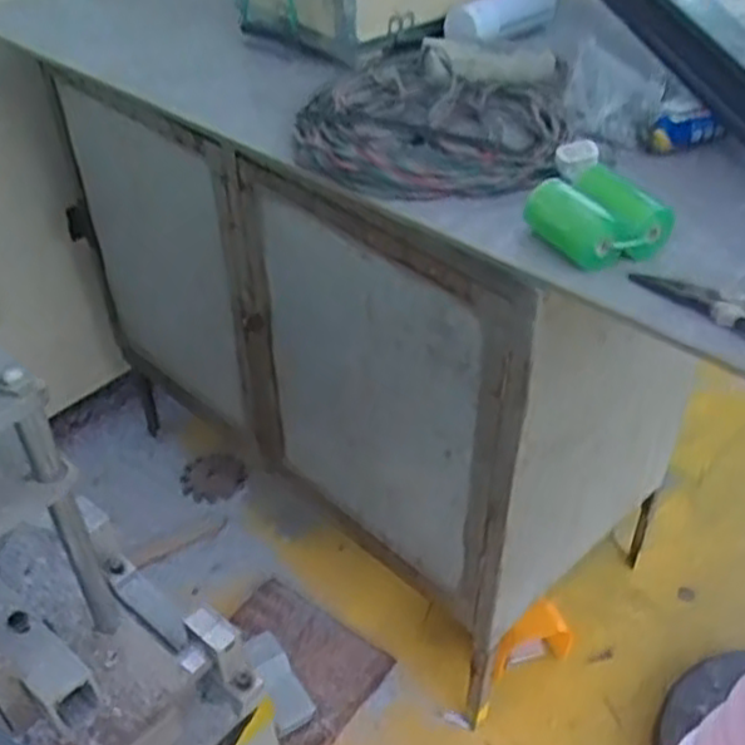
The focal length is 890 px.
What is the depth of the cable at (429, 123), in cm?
110.0
